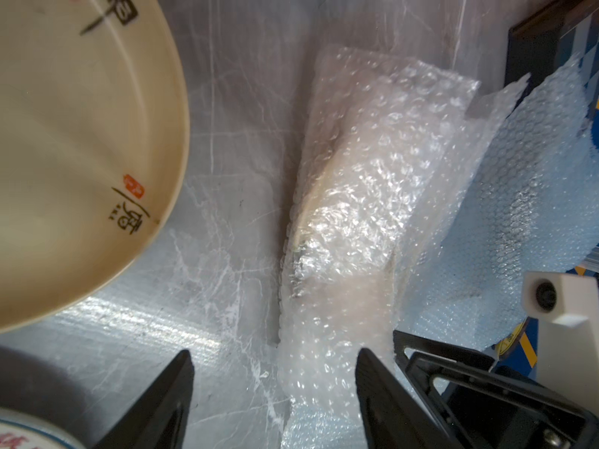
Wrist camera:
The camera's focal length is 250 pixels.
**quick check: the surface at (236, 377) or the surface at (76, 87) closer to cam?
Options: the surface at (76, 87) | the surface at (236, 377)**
the surface at (76, 87)

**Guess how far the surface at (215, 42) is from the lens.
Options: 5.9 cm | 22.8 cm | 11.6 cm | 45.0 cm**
11.6 cm

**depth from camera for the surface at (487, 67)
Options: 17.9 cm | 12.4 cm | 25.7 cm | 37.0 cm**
25.7 cm

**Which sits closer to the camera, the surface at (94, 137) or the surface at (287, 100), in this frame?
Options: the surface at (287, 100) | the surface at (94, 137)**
the surface at (94, 137)

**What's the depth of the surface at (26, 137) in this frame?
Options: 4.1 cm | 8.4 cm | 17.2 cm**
8.4 cm

